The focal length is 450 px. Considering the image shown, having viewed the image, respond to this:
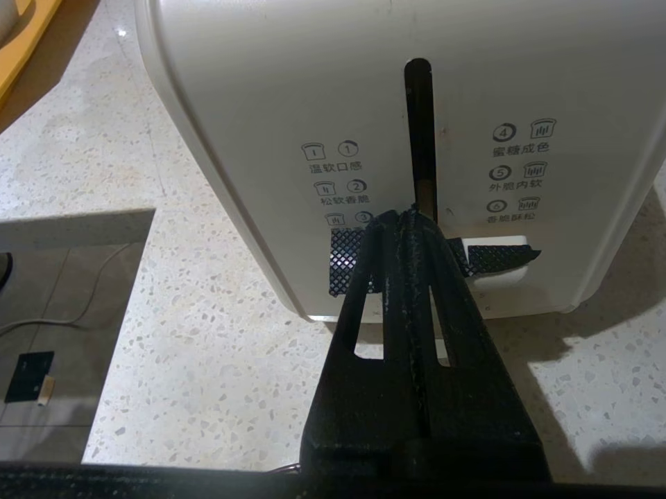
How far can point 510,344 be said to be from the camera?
0.202m

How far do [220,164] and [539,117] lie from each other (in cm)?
7.5

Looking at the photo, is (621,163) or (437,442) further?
(621,163)

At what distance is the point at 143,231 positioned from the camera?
12.31 inches

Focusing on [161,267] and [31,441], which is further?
[31,441]

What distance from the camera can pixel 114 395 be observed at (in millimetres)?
232

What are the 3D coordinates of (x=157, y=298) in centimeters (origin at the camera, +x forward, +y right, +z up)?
(25.5, -9.9, -2.7)

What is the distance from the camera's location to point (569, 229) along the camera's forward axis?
12.3 centimetres

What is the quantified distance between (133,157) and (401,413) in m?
0.300

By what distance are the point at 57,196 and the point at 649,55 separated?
0.340 metres

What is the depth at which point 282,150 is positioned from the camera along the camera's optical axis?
0.107m

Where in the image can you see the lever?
(513, 277)

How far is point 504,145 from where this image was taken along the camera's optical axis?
100 millimetres

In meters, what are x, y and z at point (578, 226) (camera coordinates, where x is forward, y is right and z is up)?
(0.122, 0.069, 0.007)

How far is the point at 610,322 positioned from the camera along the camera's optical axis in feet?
0.651

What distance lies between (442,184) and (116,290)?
4.676 feet

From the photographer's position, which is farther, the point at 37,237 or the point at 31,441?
the point at 31,441

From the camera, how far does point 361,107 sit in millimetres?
94
